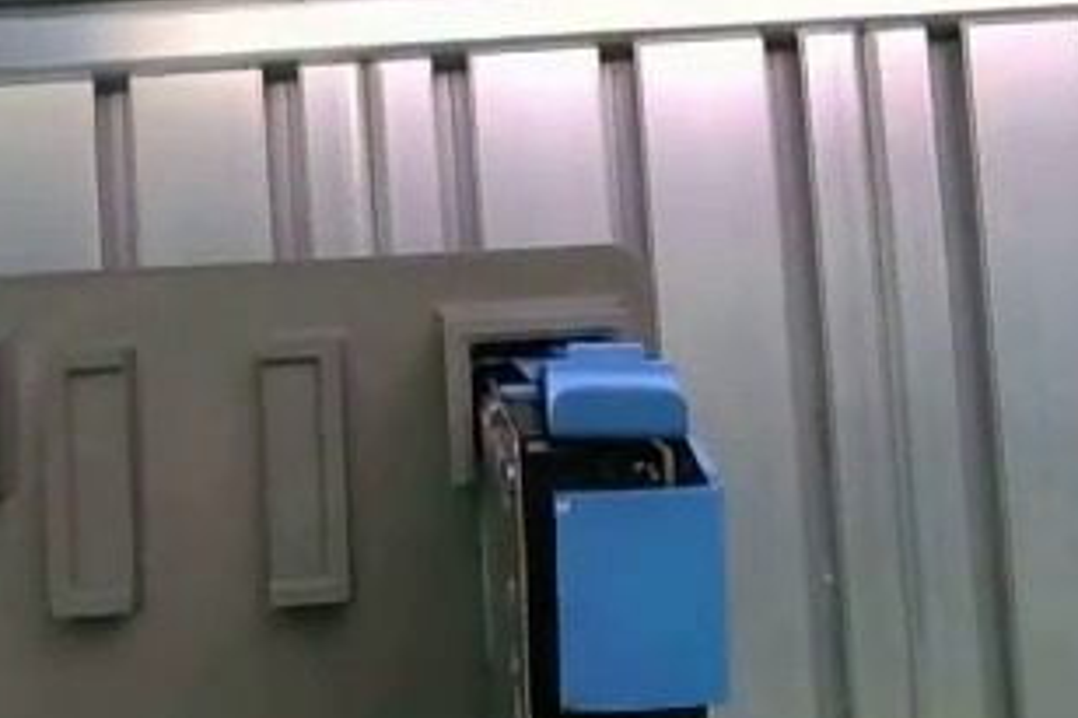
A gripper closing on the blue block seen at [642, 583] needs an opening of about 2.0 centimetres.
